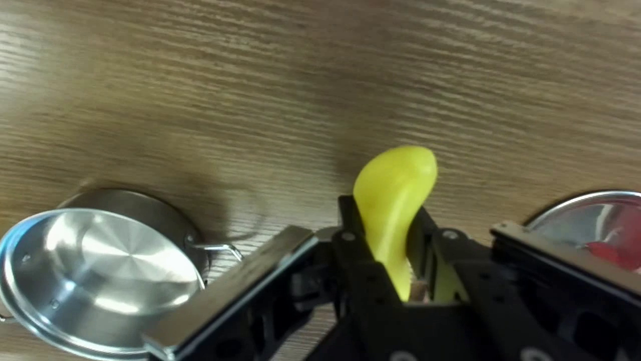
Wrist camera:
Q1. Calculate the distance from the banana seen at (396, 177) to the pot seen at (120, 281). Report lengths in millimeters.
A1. roughly 167 mm

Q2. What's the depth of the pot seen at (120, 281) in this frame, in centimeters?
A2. roughly 20.8 cm

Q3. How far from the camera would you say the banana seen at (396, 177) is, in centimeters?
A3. roughly 14.8 cm

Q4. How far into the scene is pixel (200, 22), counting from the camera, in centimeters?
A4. roughly 15.2 cm

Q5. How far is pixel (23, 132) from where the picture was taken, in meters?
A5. roughly 0.174 m

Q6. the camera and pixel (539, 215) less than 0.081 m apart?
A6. no

